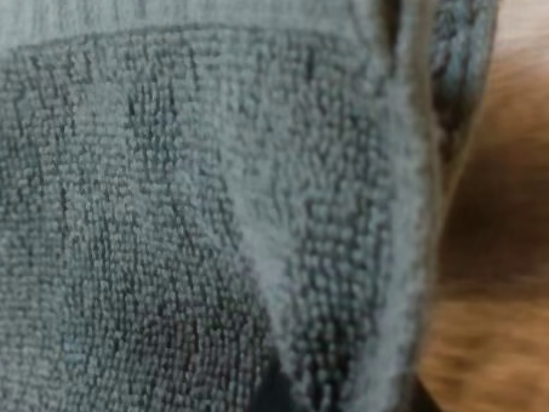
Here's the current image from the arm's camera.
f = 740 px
Point (83, 408) is how far from the camera? Tell me briefly. Its depth is about 165 mm.
If I'm looking through this camera, how far away is point (34, 130)? Tell me briefly. I'd estimate 161 mm.
Depth of the towel near (170, 193) from the viewer? Tell me briefly. I'd say 144 mm.
What distance separates point (112, 26) from the camera? Tell me briefly. Roughly 140 mm from the viewpoint.
From the viewpoint of this shot, is point (515, 370) under 300 mm away? True or false? true
distance from camera to point (199, 296)? Tell me briefly. Approximately 147 mm.
the depth at point (255, 350)? Tell me briefly. 144 mm.
Depth estimate for point (536, 245), please. Tell me briefly. 146 mm, roughly.
